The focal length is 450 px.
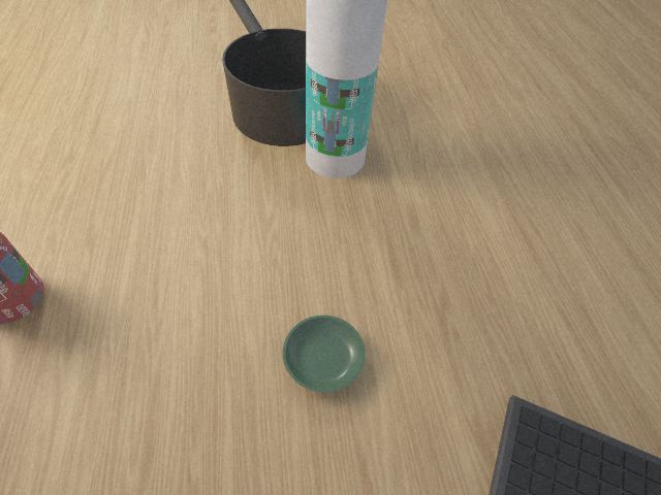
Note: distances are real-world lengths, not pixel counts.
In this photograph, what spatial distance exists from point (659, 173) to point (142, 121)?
794 mm

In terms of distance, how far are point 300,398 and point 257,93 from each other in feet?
1.308

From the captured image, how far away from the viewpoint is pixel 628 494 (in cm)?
39.4

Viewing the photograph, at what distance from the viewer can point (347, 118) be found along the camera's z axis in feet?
1.840

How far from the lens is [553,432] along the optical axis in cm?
42.3

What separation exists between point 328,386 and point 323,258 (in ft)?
0.539

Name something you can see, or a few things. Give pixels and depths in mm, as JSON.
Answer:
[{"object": "bowl", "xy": [323, 354], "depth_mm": 473}, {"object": "pot", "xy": [268, 70], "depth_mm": 748}]

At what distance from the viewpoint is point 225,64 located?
651 mm

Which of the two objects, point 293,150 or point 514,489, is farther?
point 293,150

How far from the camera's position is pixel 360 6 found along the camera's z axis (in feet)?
1.498

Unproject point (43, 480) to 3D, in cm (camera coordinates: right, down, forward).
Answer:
(-25.0, 20.4, 39.4)

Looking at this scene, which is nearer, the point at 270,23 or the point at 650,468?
the point at 650,468

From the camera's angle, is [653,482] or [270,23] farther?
[270,23]

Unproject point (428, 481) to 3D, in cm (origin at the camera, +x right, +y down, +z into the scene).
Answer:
(8.8, 21.2, 40.8)

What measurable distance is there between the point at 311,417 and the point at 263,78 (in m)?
0.558

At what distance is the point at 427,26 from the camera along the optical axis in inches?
36.46

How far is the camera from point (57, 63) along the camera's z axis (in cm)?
78.1

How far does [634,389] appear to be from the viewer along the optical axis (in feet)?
1.544
